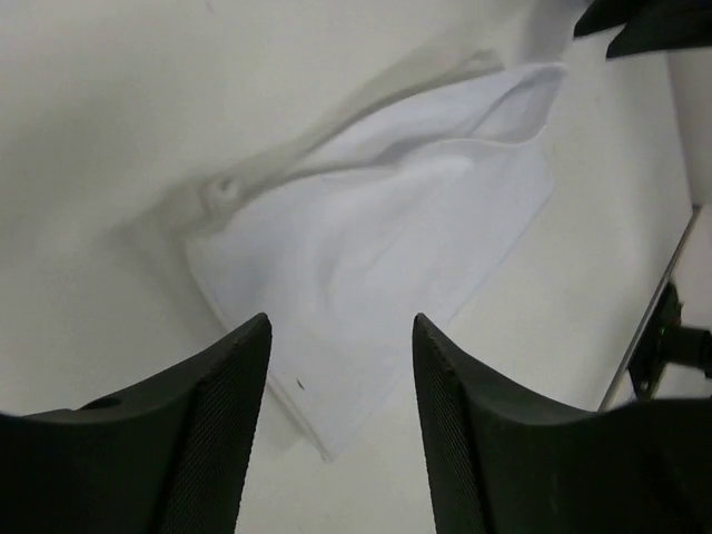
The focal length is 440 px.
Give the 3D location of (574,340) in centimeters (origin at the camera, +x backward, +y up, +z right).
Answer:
(-52.0, -8.4, 26.2)

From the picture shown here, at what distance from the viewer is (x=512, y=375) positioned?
17.37 inches

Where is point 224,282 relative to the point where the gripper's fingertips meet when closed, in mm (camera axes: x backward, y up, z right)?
(-102, 10, -70)

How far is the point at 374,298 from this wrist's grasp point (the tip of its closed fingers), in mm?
173

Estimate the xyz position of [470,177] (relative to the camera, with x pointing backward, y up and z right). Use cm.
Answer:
(-37.8, 8.1, 9.9)

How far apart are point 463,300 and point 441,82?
0.18 meters

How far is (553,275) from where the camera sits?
1.569 feet

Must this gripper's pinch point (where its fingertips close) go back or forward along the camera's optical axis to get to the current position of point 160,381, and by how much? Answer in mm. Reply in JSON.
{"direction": "back", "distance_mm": 60}

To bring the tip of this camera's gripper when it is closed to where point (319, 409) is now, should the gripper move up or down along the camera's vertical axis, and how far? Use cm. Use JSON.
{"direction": "down", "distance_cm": 7.8}

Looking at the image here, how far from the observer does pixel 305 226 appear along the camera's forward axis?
0.28m

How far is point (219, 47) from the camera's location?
242mm

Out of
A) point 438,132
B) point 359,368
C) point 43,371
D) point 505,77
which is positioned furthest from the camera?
point 505,77

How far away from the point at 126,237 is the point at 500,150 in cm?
31.6

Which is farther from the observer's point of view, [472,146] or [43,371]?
[472,146]

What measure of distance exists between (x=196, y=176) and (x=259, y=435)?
0.16 metres

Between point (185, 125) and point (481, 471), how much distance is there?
229 mm

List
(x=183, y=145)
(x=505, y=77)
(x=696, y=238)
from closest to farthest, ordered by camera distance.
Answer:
(x=183, y=145) < (x=505, y=77) < (x=696, y=238)

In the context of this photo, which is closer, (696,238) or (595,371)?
(595,371)

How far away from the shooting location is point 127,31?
0.701 feet

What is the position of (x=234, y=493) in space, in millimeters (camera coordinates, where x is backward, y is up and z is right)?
(-105, -54, -30)

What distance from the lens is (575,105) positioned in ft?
1.59

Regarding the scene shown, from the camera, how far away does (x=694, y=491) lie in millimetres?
30

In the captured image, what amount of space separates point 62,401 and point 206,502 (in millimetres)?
165

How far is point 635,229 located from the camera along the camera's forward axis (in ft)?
2.00

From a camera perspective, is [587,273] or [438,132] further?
[587,273]

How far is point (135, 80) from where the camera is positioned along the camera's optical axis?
0.713ft

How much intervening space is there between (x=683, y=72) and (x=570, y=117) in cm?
33.9
